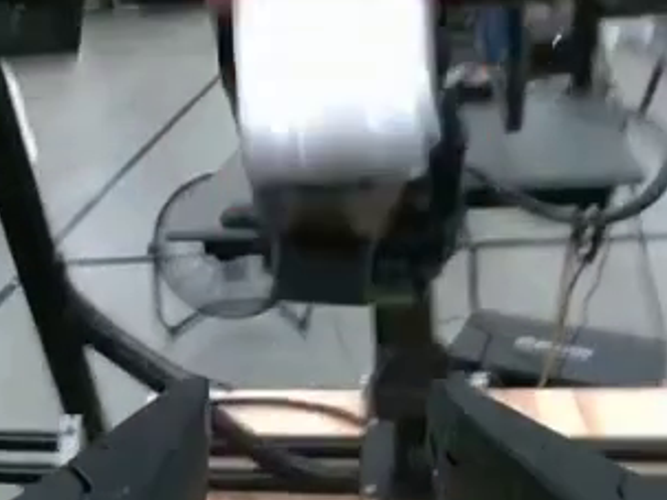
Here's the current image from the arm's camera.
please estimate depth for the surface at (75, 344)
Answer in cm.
approx. 71.0 cm
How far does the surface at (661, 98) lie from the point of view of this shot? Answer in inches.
approx. 193.8 in
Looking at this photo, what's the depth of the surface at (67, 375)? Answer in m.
approx. 0.726 m
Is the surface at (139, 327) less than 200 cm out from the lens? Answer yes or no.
no
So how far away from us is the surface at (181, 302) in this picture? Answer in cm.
approx. 291.7 cm
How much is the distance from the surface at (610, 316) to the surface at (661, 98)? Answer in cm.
approx. 275.0 cm
